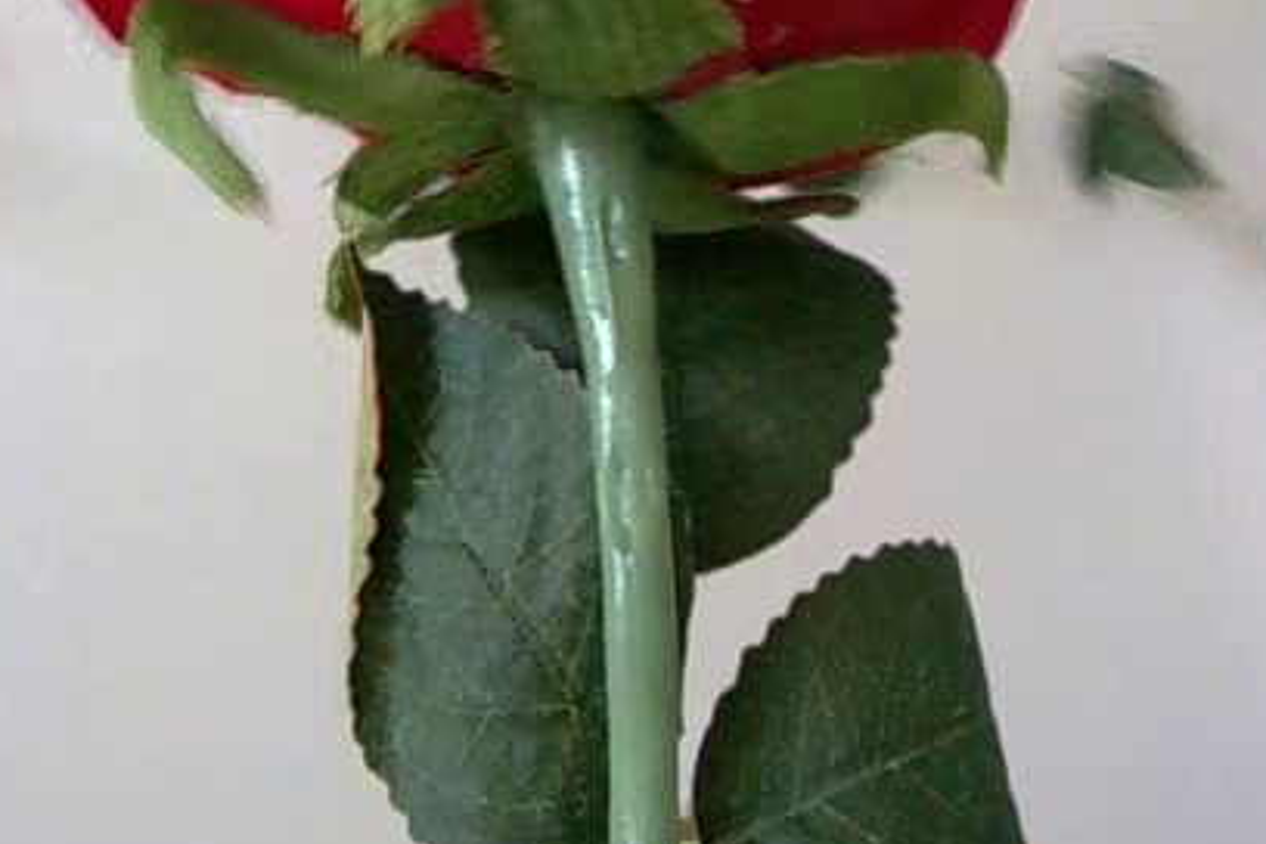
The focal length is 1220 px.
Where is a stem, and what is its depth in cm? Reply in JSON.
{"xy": [591, 178], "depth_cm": 8.8}
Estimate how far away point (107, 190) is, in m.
0.369
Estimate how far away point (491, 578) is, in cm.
8.9
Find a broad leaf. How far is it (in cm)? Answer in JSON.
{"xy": [864, 764], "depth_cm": 9.5}
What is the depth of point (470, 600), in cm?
8.9
